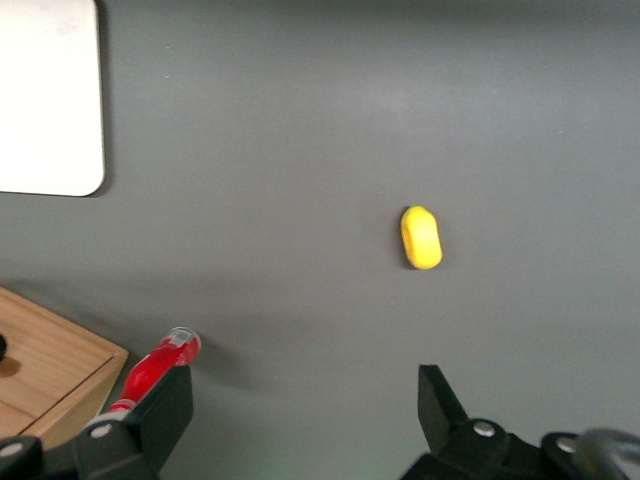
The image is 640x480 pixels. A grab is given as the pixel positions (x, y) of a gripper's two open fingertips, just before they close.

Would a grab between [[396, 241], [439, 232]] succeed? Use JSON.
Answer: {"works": true}

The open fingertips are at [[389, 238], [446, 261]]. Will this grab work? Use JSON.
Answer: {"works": true}

